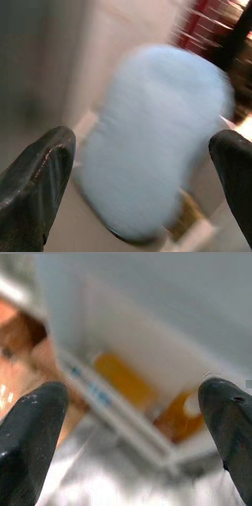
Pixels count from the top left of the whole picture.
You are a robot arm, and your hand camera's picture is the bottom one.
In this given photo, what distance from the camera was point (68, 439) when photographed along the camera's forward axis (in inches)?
29.39

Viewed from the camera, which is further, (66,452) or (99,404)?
(66,452)

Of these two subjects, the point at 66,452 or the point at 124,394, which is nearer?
the point at 124,394

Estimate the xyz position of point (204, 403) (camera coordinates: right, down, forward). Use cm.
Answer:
(3.6, 1.1, 10.0)

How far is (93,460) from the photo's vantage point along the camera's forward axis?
726mm

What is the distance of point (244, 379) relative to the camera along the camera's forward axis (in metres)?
0.20

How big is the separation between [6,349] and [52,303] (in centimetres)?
60.4

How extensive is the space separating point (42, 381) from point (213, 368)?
0.75 metres

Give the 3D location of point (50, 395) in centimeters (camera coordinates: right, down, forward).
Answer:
(-2.8, 0.6, 7.9)

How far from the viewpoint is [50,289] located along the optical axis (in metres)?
0.34

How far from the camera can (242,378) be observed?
20.0cm

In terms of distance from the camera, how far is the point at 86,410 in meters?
0.80

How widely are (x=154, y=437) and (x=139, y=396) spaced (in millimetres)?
87

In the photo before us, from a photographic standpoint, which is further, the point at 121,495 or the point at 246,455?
the point at 121,495

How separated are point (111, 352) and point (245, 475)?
1.309 ft

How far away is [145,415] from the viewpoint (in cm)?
43.0

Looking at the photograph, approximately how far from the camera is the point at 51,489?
2.203 ft
